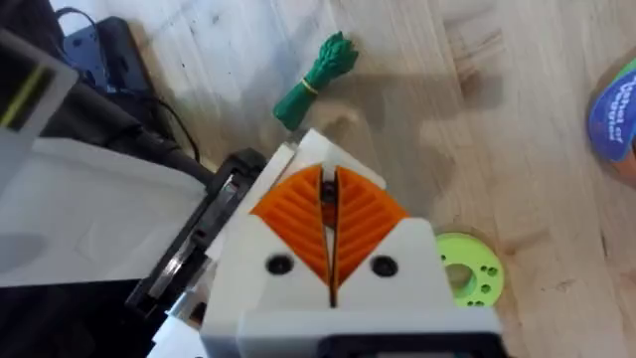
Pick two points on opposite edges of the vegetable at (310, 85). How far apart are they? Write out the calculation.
Actual size ≈ 9.8 cm
Endpoints: (278, 120), (351, 41)
Size in pixels = √((351 - 278)² + (120 - 41)²) = 108 px
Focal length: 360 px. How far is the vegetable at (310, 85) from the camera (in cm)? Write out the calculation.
Depth = focal length · actual size / size in pixels = 360 · 9.8 / 108 = 32.7 cm
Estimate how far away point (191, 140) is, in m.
0.385
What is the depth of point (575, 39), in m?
0.321
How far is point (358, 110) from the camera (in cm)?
35.9
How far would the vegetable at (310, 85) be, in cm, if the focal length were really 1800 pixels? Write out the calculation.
Depth = focal length · actual size / size in pixels = 1800 · 9.8 / 108 = 163.3 cm
